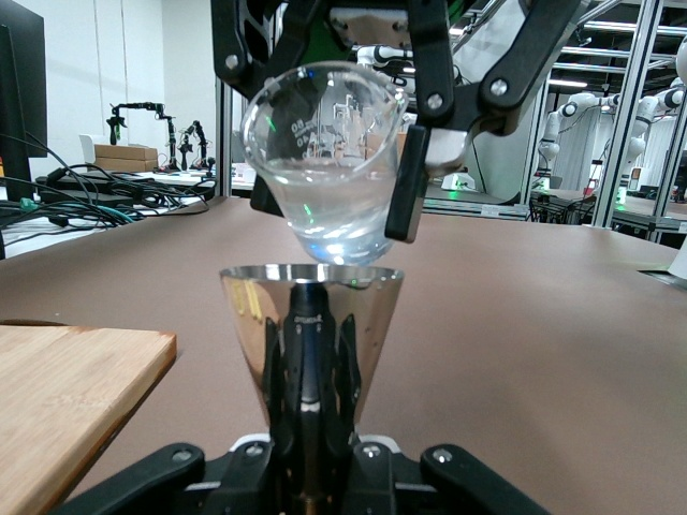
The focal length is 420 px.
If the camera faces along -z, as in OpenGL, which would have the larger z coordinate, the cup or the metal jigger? the metal jigger
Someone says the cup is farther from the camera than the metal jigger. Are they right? yes
